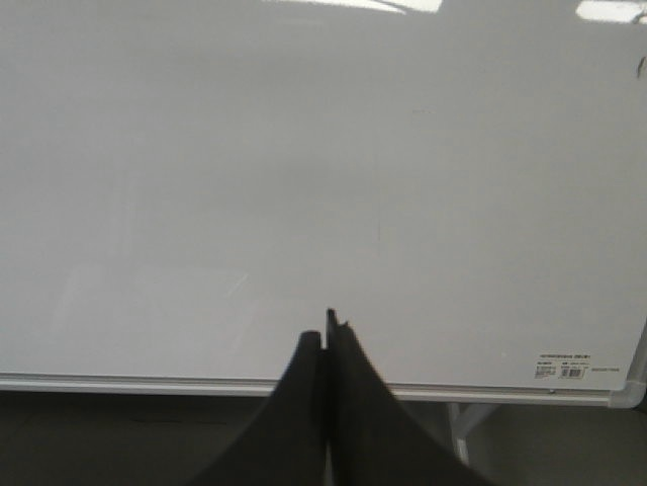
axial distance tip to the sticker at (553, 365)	26 cm.
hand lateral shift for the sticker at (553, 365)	Right by 20 cm.
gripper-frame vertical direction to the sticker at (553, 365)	Down.
